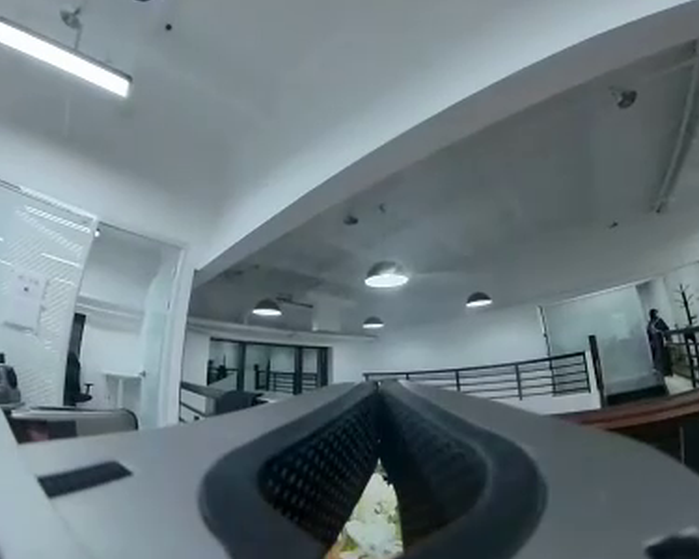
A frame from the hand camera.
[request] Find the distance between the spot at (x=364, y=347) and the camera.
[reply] around 9.34 m
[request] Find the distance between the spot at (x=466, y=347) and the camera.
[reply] around 7.34 m
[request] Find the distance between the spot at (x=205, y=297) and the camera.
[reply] around 5.53 m
